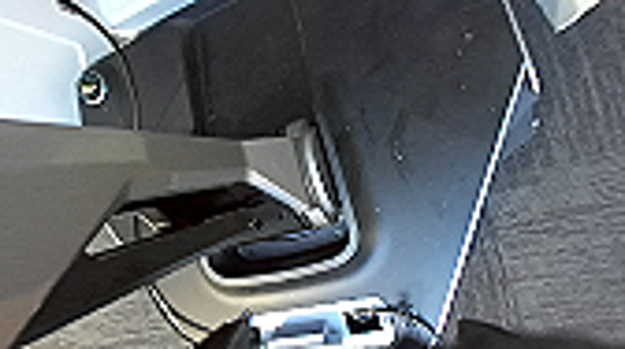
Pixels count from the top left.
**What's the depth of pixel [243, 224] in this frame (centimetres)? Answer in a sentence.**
Pixel [243, 224] sits 25.3 cm from the camera.

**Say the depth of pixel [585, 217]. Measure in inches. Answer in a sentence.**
The depth of pixel [585, 217] is 22.8 in.

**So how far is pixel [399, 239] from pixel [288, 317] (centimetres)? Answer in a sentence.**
The straight-line distance between pixel [399, 239] and pixel [288, 317] is 17.7 cm.

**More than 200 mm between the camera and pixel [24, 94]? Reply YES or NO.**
YES

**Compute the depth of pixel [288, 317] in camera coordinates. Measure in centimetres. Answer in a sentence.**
The estimated depth of pixel [288, 317] from the camera is 42.4 cm.

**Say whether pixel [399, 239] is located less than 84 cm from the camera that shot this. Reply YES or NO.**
YES

